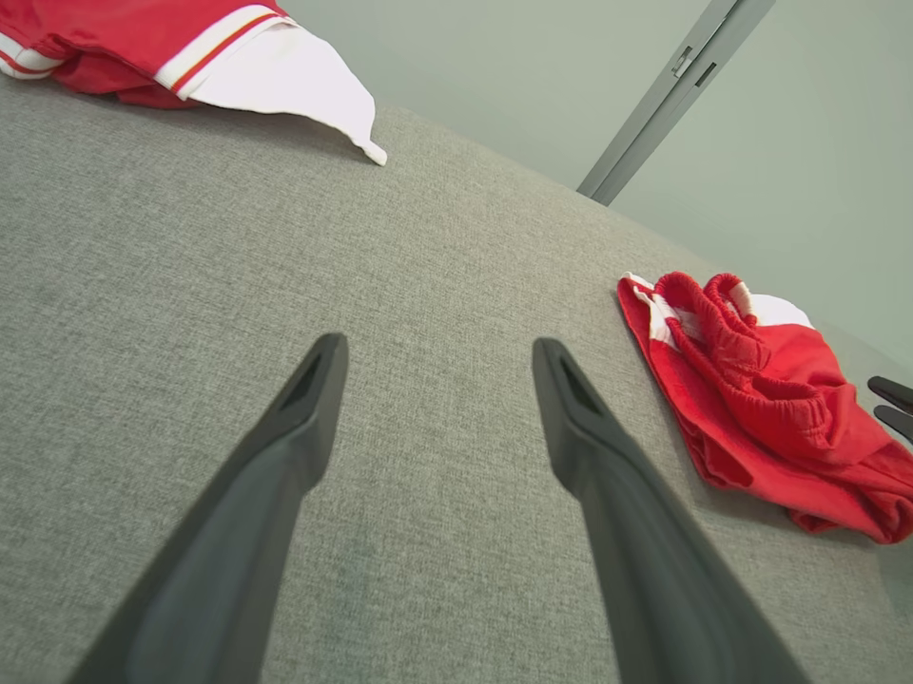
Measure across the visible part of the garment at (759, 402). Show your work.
True size ≈ 16.1 cm
Endpoints: (663, 276), (854, 528)
Size in the image = sqrt((854 - 663)^2 + (528 - 276)^2) = 316 px
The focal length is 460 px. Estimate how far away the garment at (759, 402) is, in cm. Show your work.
Distance = focal length * true size / size in the image = 460 * 16.1 / 316 = 23.4 cm
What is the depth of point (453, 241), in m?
0.265
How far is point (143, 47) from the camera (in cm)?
21.6
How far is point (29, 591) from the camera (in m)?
0.108
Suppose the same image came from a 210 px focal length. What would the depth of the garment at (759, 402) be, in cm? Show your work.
Distance = focal length * true size / size in the image = 210 * 16.1 / 316 = 10.7 cm
